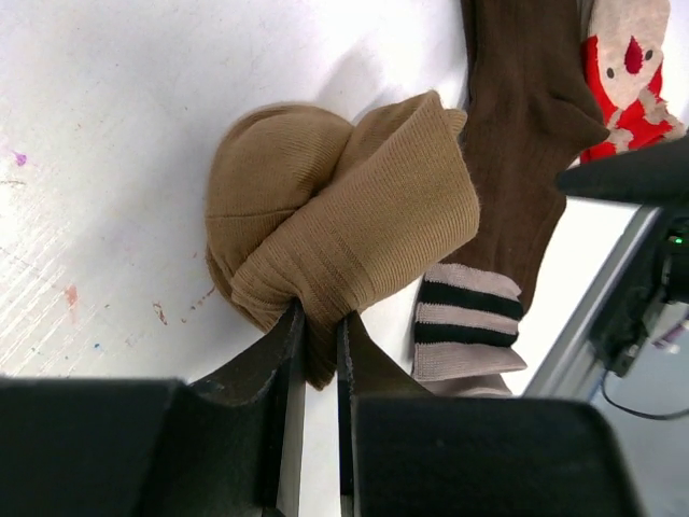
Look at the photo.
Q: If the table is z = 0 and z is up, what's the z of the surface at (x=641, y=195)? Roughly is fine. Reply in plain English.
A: It's 95 mm up.
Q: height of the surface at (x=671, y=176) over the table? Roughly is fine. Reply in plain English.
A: Its height is 100 mm.
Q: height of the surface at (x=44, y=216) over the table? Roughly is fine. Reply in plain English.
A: Its height is 0 mm.
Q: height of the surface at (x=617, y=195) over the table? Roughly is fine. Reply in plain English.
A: Its height is 89 mm.
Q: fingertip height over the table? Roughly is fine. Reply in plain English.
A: The tips are 25 mm up.
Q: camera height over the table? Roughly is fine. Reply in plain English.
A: The camera is at 147 mm.
